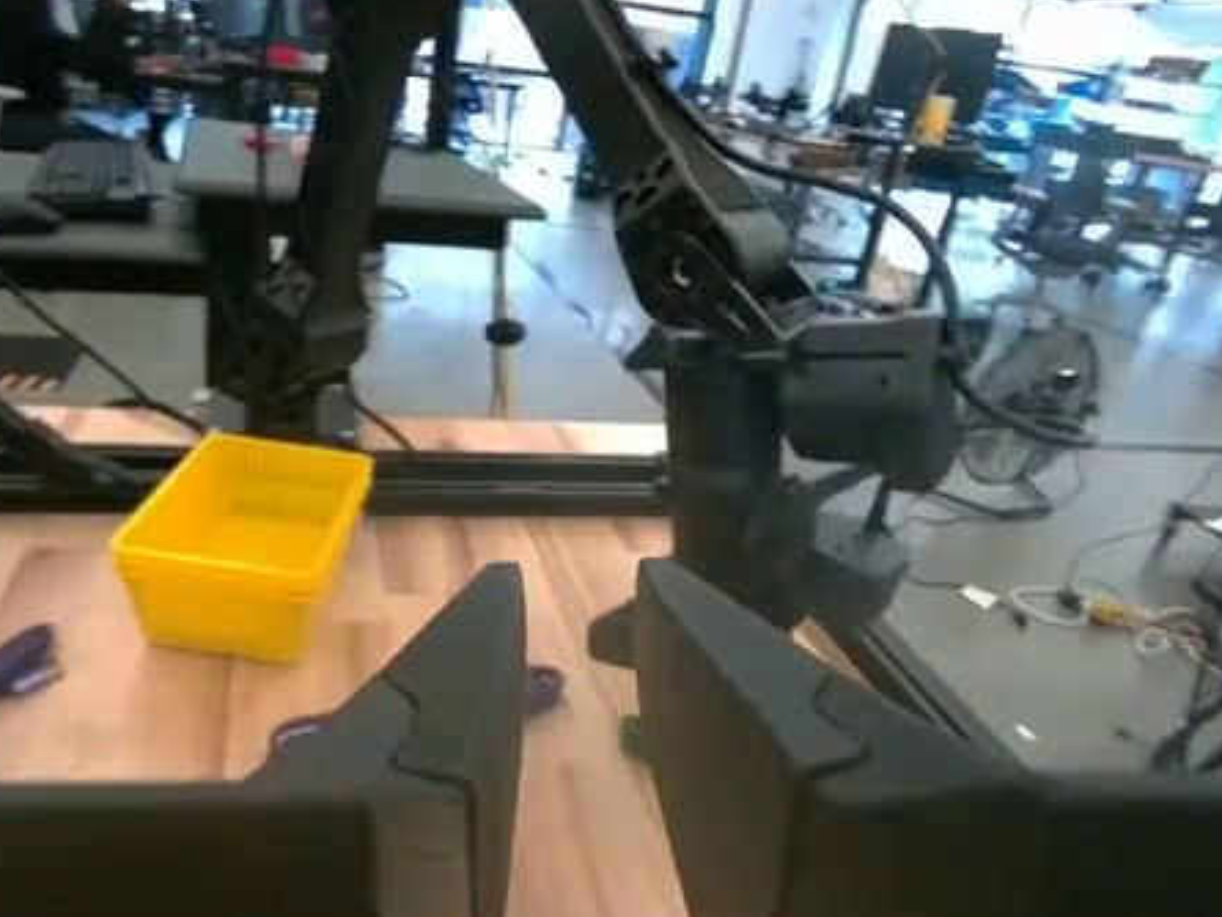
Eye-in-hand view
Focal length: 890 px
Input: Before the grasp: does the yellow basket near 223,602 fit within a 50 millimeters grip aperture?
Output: no
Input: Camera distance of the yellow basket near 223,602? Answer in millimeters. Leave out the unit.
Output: 479
